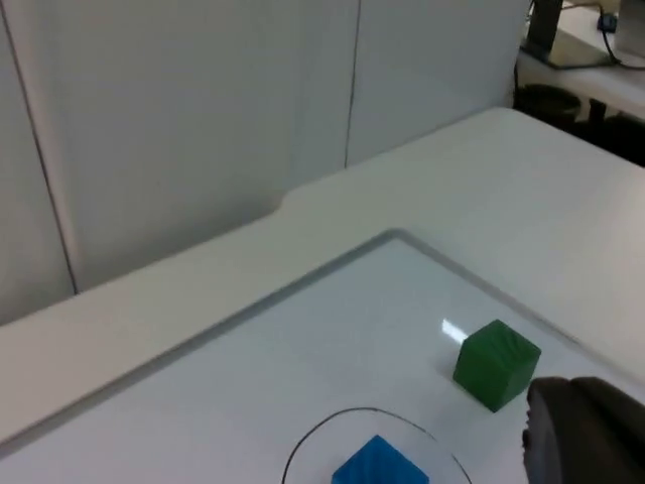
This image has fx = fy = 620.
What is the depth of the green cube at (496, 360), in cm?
56.2
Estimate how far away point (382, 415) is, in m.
0.539
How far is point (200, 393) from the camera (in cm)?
54.6
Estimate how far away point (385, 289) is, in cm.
67.4
